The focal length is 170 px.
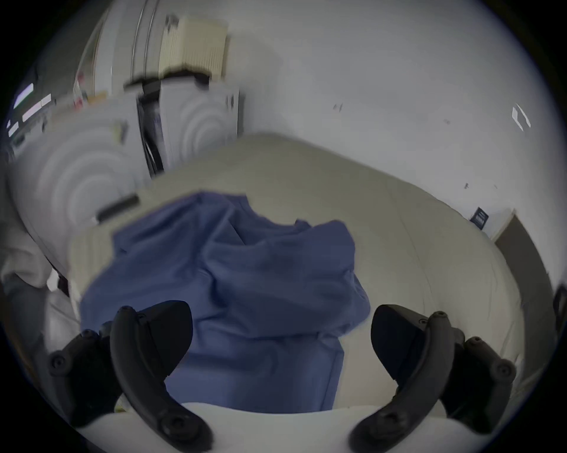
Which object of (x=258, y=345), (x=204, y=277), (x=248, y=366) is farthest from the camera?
(x=204, y=277)

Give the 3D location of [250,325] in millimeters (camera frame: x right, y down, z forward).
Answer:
(-45, 131, 197)

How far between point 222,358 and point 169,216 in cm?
30.2

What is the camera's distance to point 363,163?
35.12 inches

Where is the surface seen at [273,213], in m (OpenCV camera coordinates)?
(-0.025, -0.032, 0.383)

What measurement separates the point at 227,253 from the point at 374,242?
321mm

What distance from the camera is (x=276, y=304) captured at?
0.730 ft

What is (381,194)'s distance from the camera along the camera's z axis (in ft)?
1.820

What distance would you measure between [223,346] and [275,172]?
490 mm

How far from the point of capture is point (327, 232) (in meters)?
0.345

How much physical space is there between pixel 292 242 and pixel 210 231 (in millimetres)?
156

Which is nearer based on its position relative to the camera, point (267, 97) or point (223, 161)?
point (223, 161)

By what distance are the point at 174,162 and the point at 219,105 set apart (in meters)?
0.396

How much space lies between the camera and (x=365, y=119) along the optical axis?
2.433 feet

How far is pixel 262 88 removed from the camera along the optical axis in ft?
2.736

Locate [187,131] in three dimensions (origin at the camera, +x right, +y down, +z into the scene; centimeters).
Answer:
(-43.9, -43.5, 60.2)

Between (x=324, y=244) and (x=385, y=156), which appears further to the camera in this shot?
(x=385, y=156)

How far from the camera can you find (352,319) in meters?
0.219

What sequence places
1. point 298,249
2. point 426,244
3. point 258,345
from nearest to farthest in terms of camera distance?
1. point 258,345
2. point 298,249
3. point 426,244

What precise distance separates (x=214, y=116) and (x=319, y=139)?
2.039 ft

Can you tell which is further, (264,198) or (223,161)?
(223,161)

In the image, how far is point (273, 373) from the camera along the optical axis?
158 mm

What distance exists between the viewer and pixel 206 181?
452 millimetres
